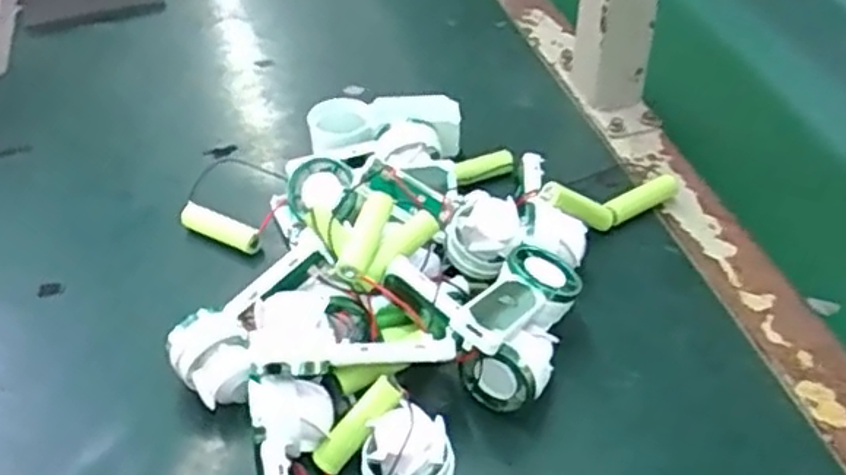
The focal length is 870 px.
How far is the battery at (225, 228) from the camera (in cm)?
50.6
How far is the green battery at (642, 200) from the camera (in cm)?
52.5
